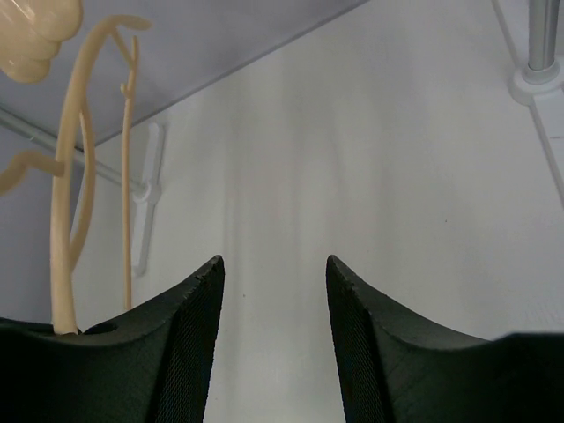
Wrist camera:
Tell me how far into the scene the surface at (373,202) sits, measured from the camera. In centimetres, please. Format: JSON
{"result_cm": 49.2}

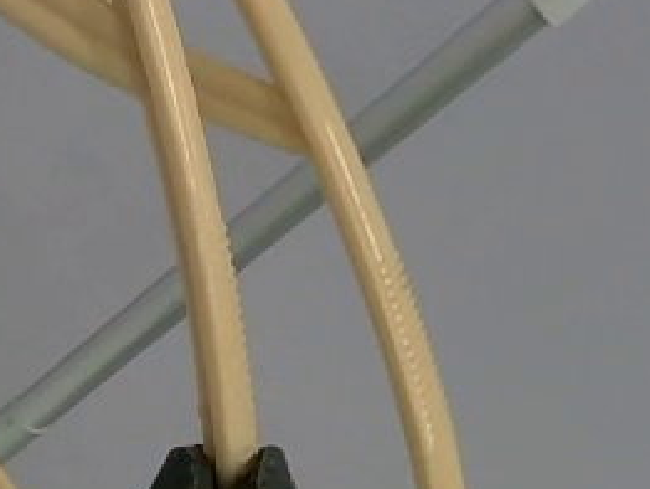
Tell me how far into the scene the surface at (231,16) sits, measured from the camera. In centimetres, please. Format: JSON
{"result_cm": 60.3}

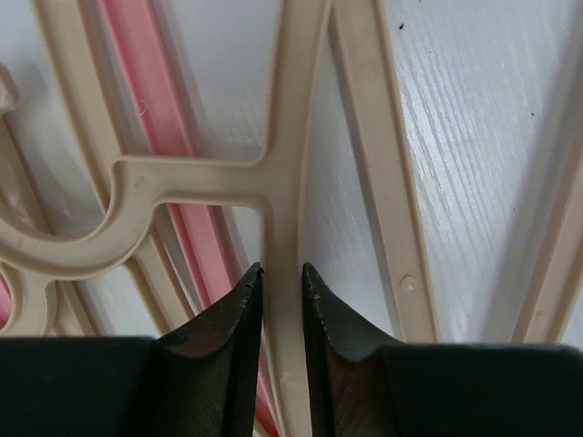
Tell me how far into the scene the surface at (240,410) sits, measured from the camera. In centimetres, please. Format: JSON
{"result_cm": 6.9}

